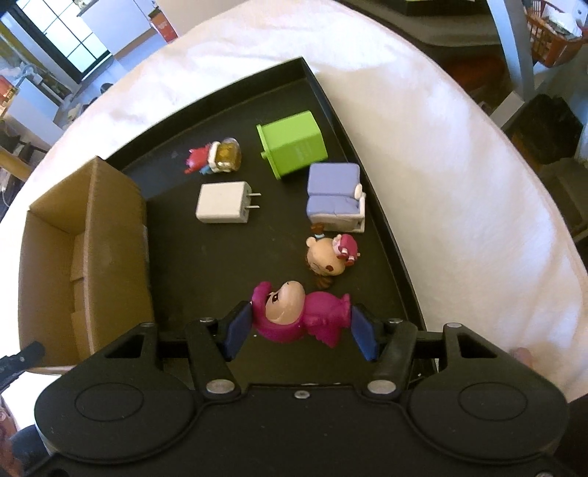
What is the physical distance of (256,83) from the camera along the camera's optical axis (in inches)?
10.42

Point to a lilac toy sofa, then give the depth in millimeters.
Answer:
(334,198), 185 millimeters

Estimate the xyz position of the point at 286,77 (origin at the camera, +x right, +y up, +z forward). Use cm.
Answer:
(-1.8, 18.5, 26.7)

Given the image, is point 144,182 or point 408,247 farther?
point 144,182

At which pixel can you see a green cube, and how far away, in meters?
(292,144), 0.201 meters

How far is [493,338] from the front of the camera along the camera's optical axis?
155 mm

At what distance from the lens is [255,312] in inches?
5.03

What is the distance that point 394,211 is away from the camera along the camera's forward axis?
7.99 inches

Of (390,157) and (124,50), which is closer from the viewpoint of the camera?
(390,157)

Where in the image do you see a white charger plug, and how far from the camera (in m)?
(224, 201), 0.227 m

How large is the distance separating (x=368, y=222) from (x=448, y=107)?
15.0 centimetres

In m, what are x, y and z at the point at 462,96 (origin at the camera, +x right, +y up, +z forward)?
(0.165, 0.151, 0.218)

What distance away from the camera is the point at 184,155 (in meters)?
0.28

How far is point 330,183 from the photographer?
0.616 ft

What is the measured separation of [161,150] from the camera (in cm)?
29.4

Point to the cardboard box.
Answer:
(81,257)

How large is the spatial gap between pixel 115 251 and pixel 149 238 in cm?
7.9

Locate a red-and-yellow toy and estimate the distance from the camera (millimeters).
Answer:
[216,159], 239 millimeters

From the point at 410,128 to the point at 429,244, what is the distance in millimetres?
111

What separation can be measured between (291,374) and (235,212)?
0.449ft

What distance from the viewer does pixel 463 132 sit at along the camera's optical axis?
20.7cm

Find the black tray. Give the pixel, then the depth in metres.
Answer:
[183, 268], 0.237 metres

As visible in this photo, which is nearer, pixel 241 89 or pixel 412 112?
pixel 412 112
